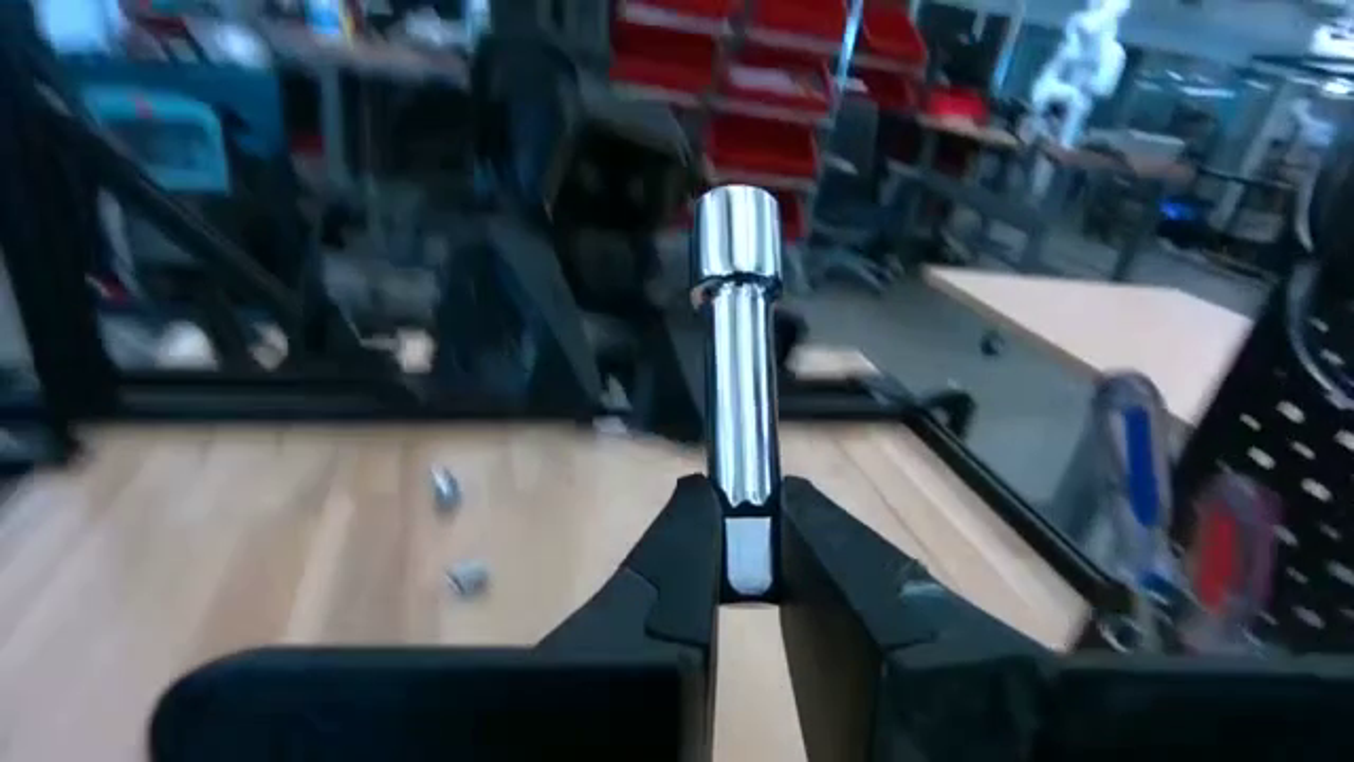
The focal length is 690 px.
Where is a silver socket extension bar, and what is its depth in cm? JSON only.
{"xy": [735, 261], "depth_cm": 11.0}
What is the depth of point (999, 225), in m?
3.70
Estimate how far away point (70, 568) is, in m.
0.39
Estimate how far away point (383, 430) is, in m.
0.57
